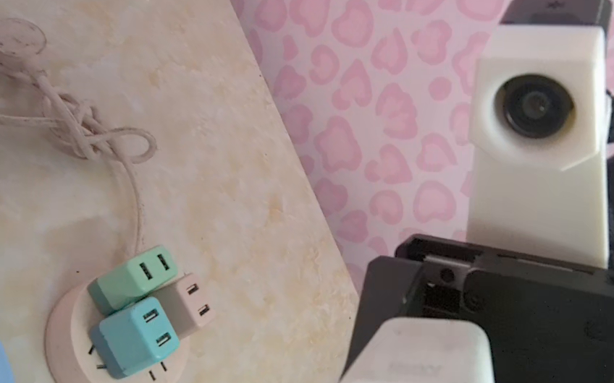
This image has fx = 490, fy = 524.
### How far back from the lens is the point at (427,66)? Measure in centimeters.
75 centimeters

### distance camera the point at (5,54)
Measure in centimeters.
43 centimeters

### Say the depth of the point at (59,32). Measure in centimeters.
52 centimeters

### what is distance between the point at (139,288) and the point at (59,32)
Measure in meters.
0.27 meters

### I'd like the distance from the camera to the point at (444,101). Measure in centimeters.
74 centimeters

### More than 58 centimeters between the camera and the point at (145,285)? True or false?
false

